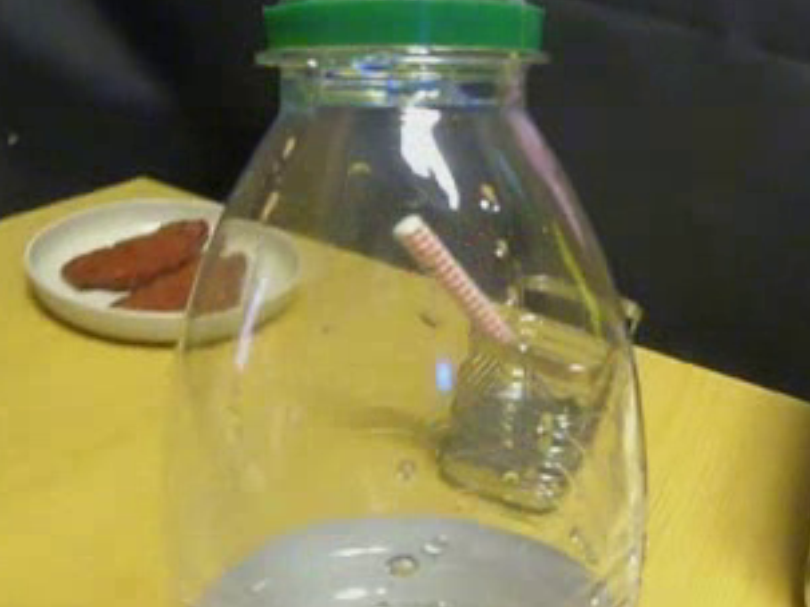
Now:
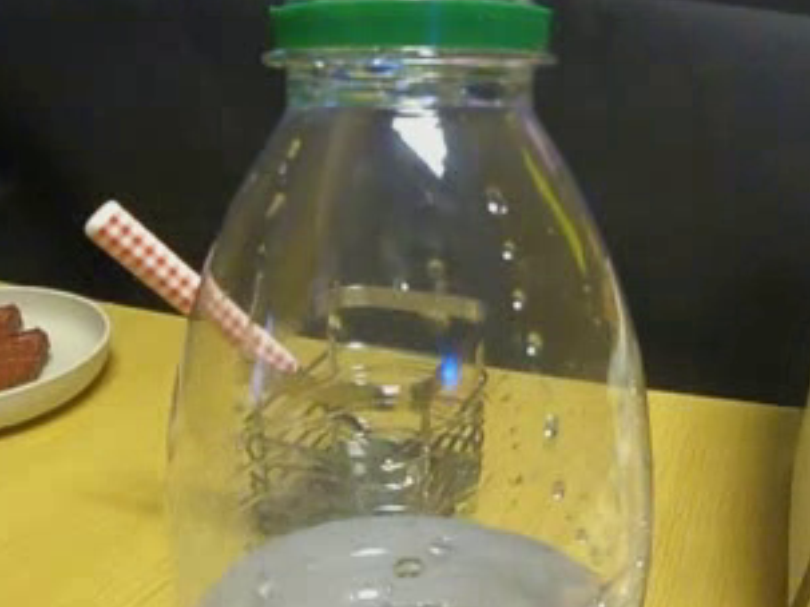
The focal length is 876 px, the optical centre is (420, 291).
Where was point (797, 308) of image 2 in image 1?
out of view
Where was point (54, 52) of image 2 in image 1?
[255, 1]
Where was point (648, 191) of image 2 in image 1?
[755, 216]
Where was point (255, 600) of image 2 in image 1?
moved
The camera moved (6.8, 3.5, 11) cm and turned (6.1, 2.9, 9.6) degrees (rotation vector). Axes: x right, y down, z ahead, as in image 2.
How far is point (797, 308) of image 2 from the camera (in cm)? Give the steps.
Same point in image 1: out of view, so can't triangulate
Depth ~ 50.7 cm
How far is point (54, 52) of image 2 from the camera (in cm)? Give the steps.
Same point in image 1: (255, 1)
Lens distortion: too large to triangulate
Depth ~ 62.8 cm
